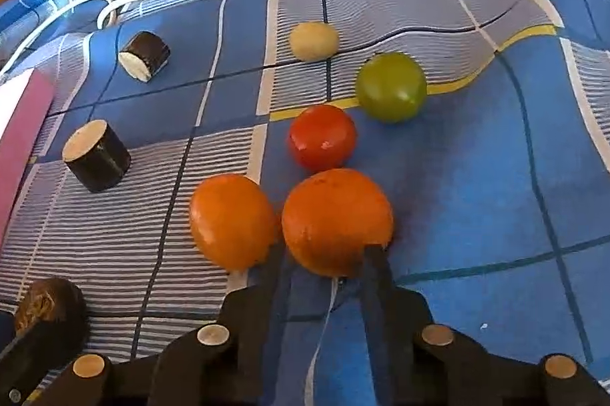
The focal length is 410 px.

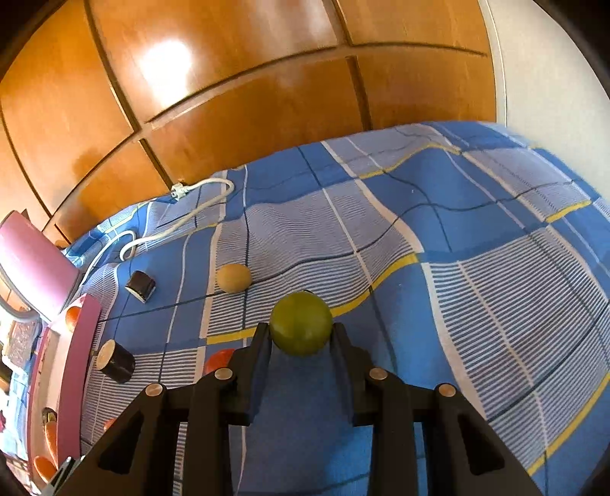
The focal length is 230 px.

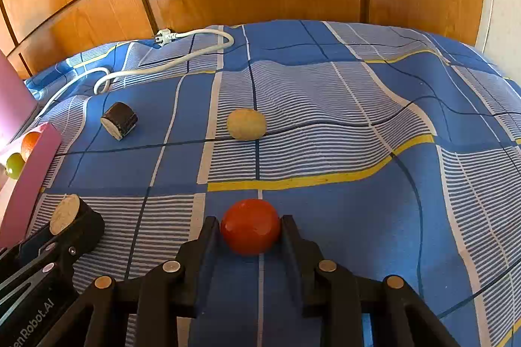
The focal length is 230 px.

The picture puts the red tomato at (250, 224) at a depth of 0.105 m.
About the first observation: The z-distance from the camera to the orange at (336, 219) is 0.130 m.
